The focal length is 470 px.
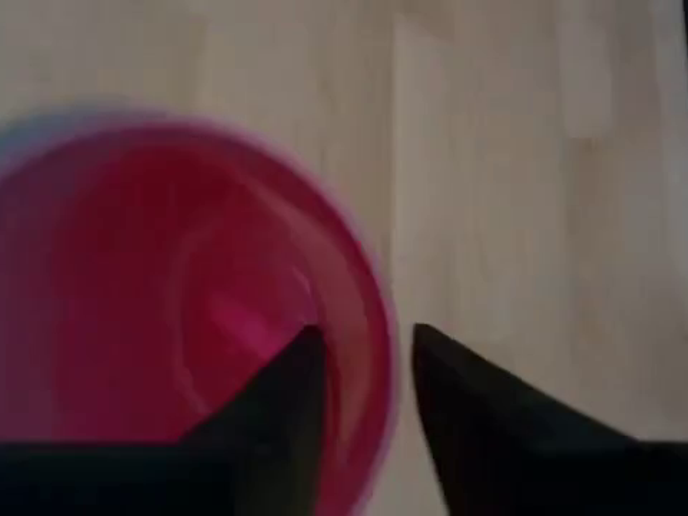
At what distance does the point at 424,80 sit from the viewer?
12.23 inches

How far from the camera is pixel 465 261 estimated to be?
0.295 metres

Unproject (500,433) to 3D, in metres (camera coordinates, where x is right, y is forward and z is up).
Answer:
(0.021, 0.062, -0.023)

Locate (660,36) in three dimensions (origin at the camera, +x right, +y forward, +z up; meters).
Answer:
(0.243, 0.362, 0.170)

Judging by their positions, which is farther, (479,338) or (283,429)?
(479,338)

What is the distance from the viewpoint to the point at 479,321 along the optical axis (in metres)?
0.290

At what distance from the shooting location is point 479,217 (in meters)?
0.302

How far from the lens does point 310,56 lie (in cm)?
29.6

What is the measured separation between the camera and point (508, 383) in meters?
0.074

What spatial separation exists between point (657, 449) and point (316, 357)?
2.19 inches

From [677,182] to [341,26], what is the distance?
0.264 m

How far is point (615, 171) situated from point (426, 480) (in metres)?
0.246

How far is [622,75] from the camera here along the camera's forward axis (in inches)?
13.67

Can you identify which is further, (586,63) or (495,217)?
(586,63)

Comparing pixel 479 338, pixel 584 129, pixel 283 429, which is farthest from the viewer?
pixel 584 129

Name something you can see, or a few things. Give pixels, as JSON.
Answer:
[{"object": "magenta bowl", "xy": [126, 330]}]

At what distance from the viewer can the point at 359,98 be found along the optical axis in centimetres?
29.8

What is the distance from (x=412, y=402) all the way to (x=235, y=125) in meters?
0.196
